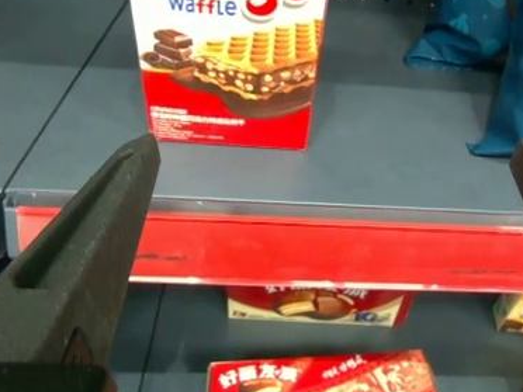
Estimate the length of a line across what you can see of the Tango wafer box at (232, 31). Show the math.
Physical span ≈ 11.0 cm
Endpoints: (135, 31), (324, 31)
Span in pixels = 324 - 135 = 189 px
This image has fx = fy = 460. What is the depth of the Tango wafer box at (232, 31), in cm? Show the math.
Distance = focal length × physical span / span in pixels = 460 × 11.0 / 189 = 26.8 cm
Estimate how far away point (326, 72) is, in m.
0.401
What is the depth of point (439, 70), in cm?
42.1
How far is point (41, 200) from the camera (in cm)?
26.7
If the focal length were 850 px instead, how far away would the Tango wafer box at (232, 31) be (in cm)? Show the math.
Distance = focal length × physical span / span in pixels = 850 × 11.0 / 189 = 49.5 cm
